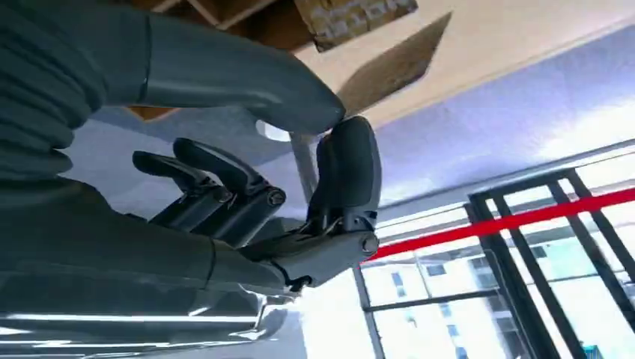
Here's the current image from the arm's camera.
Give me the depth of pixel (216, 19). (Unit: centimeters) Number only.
20.2
